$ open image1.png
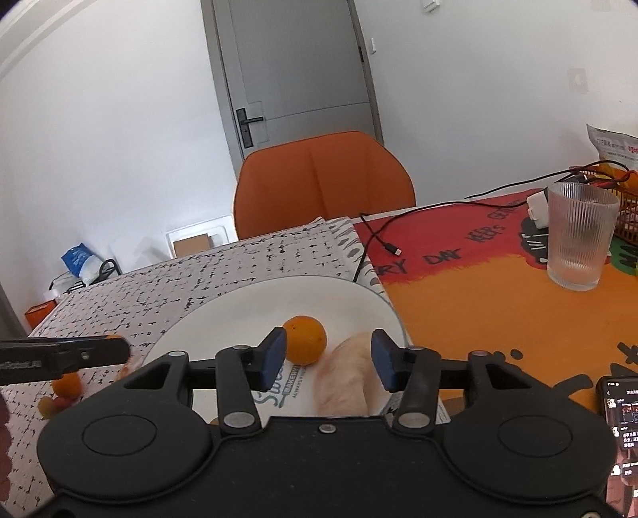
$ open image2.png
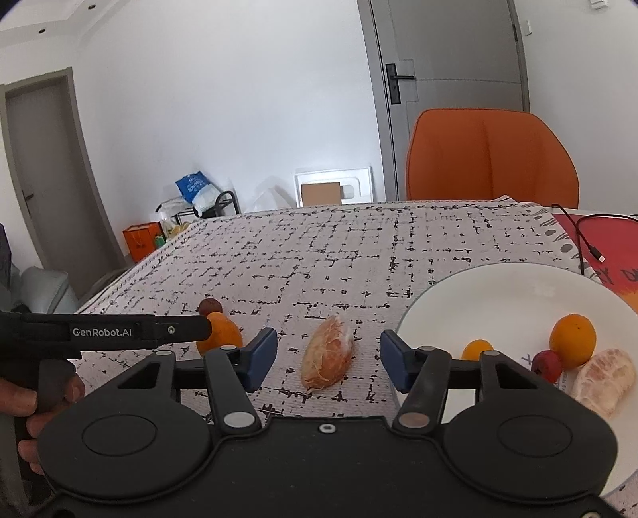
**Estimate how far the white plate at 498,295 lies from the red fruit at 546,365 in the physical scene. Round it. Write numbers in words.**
eight centimetres

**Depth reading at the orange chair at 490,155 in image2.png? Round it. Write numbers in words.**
sixty-four centimetres

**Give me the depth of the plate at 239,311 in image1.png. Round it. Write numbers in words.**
twenty-seven centimetres

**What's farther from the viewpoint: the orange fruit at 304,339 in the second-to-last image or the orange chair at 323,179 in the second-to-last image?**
the orange chair

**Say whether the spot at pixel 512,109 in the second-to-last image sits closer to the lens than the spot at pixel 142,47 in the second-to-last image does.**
yep

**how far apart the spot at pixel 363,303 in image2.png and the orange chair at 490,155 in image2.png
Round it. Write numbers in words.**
sixty-two centimetres

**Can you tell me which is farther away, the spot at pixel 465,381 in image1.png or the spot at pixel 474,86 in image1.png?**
the spot at pixel 474,86 in image1.png

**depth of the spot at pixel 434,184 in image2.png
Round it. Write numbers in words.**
sixty-three centimetres

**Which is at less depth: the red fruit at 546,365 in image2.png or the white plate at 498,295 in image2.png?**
the red fruit

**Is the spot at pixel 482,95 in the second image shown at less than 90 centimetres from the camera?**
nope

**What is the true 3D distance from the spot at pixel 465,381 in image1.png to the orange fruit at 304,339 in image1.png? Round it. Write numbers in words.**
fourteen centimetres

